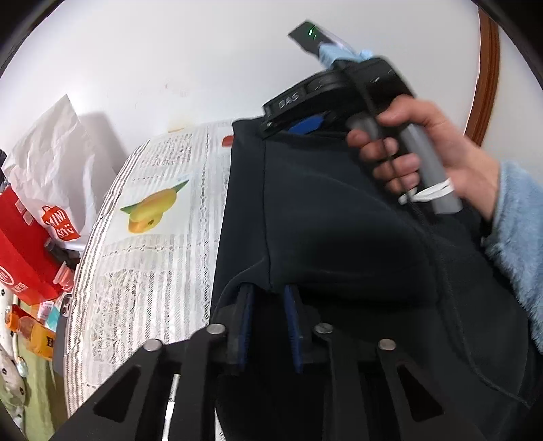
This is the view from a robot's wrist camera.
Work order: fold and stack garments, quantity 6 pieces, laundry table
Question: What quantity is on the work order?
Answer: The work order lists 6 pieces.

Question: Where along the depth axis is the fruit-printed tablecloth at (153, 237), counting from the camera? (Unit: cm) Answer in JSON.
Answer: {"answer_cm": 16.5}

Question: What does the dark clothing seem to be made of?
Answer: It seems to be made of soft fabric.

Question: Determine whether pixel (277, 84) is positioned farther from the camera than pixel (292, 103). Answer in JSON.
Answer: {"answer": true}

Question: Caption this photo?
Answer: Hand-held gripper near black clothing on a table

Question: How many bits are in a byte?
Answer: eight

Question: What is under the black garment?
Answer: a patterned tablecloth

